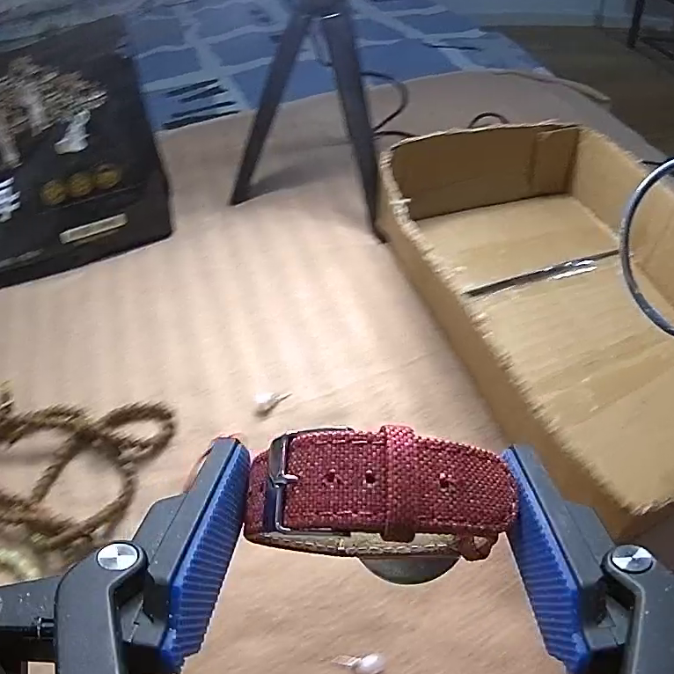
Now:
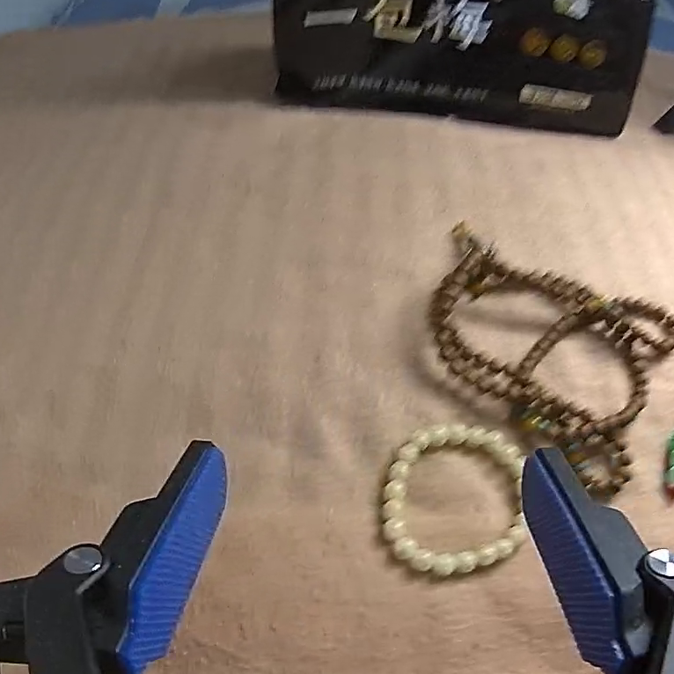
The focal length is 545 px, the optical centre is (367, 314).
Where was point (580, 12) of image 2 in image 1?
[79, 147]
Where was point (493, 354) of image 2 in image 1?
[11, 489]
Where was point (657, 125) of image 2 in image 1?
[232, 197]
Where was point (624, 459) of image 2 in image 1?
hidden
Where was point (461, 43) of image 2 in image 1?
[3, 217]
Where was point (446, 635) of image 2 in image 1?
out of view
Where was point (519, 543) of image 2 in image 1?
hidden
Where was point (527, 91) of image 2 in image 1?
[65, 236]
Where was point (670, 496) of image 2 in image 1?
hidden
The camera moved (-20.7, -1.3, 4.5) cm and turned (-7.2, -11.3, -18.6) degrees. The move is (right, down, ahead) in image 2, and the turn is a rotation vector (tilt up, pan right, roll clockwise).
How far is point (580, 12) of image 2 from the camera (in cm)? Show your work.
Same point in image 1: (79, 147)
Lens distortion: too large to triangulate
Depth ~ 27.7 cm
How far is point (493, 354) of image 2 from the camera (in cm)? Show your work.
Same point in image 1: (11, 489)
Lens distortion: too large to triangulate
Depth ~ 23.2 cm
